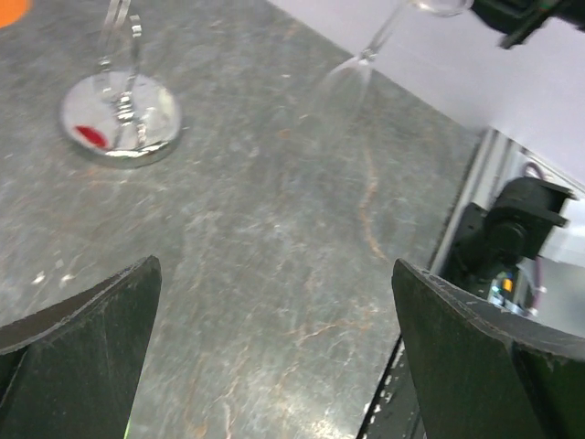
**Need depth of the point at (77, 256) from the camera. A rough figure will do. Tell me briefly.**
I'd say 400 millimetres.

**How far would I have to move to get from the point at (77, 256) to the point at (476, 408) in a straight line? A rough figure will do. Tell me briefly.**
approx 409 millimetres

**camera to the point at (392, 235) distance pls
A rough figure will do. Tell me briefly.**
Roughly 535 millimetres.

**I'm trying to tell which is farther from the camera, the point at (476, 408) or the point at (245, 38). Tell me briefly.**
The point at (245, 38).

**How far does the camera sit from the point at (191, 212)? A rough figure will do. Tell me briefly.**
464 millimetres, roughly.

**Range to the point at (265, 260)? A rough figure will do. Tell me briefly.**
Its depth is about 462 millimetres.

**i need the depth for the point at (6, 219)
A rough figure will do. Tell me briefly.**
Close to 398 millimetres.

